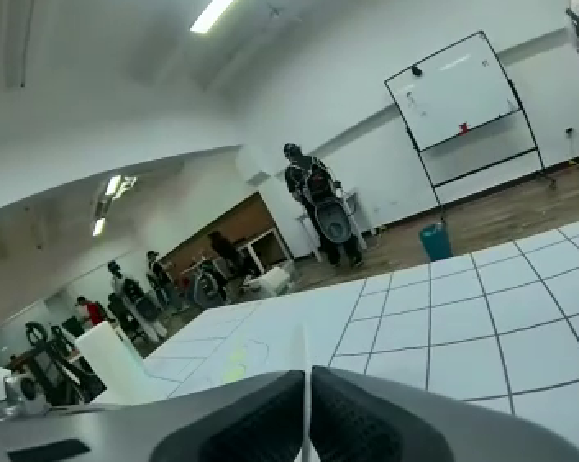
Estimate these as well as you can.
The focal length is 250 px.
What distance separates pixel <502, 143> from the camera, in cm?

209.2 cm.

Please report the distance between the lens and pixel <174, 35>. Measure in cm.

230.1 cm.

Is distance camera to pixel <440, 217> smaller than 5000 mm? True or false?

True.

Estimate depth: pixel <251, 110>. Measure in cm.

366.8 cm.

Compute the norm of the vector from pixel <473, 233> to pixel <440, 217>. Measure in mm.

840 mm.

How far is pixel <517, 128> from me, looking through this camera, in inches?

76.5 in.

